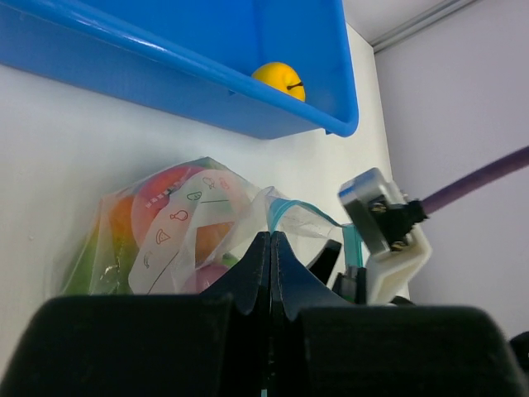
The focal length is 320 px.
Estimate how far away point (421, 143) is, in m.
0.769
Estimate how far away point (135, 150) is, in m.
0.316
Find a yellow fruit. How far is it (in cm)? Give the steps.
Location: (278, 74)
Edges: (261, 66), (304, 88)
Apparent size = √((304 - 261)² + (88 - 66)²) = 48 px
Physical size ≈ 6.4 cm
Distance from the camera = focal length · physical size / apparent size = 320 · 6.4 / 48 = 42.7 cm
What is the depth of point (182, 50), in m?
0.223
